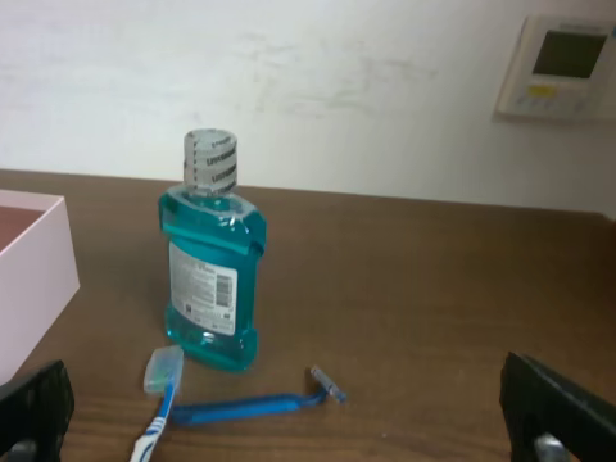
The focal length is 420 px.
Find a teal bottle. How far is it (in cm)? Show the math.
Position in the image: (212, 258)
Opposite edges: (168, 250), (265, 250)
Apparent size = 265 − 168 = 97 px
True size ≈ 6.7 cm
Depth = focal length × true size / apparent size = 420 × 6.7 / 97 = 29.0 cm
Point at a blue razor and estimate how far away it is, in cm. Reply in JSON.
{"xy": [268, 404], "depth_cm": 28.5}
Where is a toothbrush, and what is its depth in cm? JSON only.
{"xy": [163, 371], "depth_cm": 29.9}
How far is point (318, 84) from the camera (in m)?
0.561
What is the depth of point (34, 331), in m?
0.317
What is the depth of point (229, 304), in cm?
28.0
